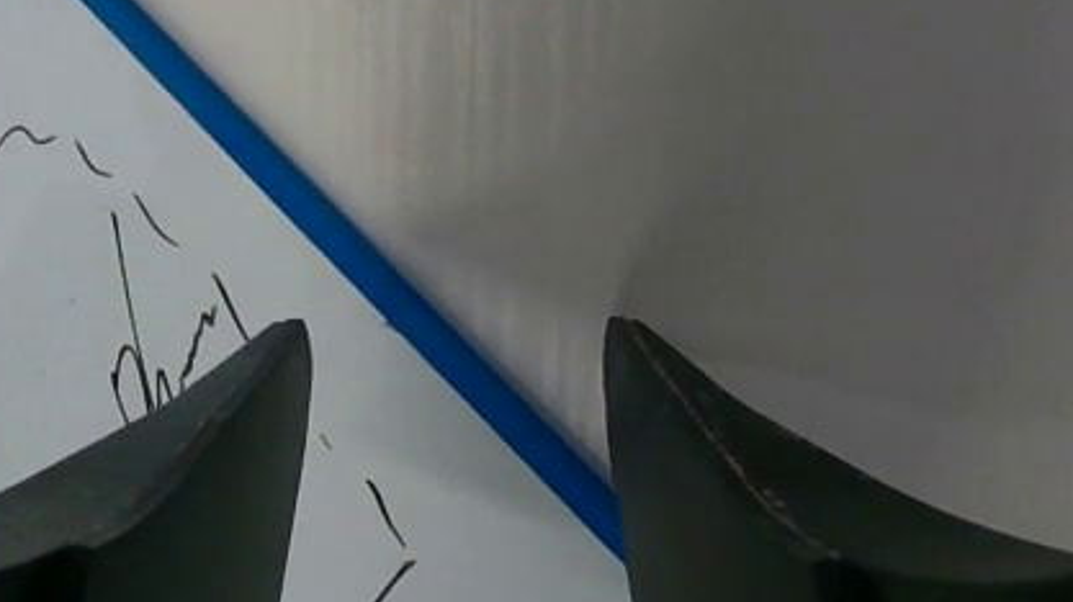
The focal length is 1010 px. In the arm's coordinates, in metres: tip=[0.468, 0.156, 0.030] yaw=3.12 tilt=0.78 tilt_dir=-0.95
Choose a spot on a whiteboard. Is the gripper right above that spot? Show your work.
Whiteboard: pixel (78, 230)
Going straight down, the gripper lands at: (506, 312)
Gap right in the picture ≈ -0.104 m
Gap up in the picture ≈ -0.001 m
Picture right, in the arm's axes = (cos(yaw), sin(yaw)) = (cos(3.12), sin(3.12)) = (-1.000, 0.022)
Picture up, in the arm's axes = (-sin(yaw), cos(yaw)) = (-0.022, -1.000)
Move = gap right * picture right + gap up * picture up = -0.104 * (-1.000, 0.022) + (-0.001) * (-0.022, -1.000) = (0.104, -0.001) m
Target = tip + move = (0.468, 0.156) + (0.104, -0.001) = (0.572, 0.155) m
Length of the move = sqrt(0.104^2 + (-0.001)^2) = 0.104 m
Lined up (within 0.02 m)? 0.104 >= 0.02, so no
